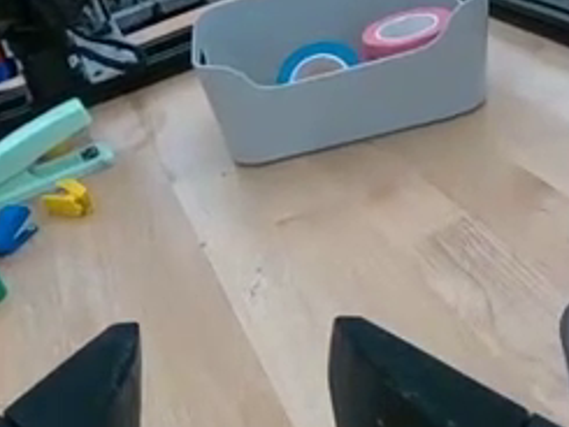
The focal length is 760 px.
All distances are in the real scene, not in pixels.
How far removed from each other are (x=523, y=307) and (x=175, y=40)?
0.487m

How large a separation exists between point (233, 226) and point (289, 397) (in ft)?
0.510

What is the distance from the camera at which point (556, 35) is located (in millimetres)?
590

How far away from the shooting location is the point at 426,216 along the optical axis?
44.1 cm

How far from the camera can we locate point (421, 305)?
380 millimetres

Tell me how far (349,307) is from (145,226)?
0.173 m

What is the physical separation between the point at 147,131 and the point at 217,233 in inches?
7.70

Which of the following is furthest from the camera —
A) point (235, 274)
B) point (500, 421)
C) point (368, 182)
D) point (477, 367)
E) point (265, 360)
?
point (368, 182)

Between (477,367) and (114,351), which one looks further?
(477,367)

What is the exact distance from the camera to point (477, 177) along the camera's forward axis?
46.1 cm

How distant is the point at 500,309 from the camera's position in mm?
366

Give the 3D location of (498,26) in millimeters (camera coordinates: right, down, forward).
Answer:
(167, -150, 639)

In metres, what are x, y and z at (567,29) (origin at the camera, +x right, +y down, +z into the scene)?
(0.200, -0.133, 0.581)

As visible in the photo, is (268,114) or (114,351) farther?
(268,114)

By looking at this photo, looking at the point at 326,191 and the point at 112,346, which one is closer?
the point at 112,346

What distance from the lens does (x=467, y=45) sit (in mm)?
499

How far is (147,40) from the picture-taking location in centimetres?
75.4

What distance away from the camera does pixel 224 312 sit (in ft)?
1.334

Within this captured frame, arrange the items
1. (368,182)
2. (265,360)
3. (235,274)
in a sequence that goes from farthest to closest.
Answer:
(368,182) > (235,274) > (265,360)

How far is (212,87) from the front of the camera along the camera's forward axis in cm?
50.1

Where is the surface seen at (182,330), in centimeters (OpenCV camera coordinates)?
(-5.6, 6.3, 40.1)

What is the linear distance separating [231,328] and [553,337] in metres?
0.151

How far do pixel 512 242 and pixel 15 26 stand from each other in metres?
0.478
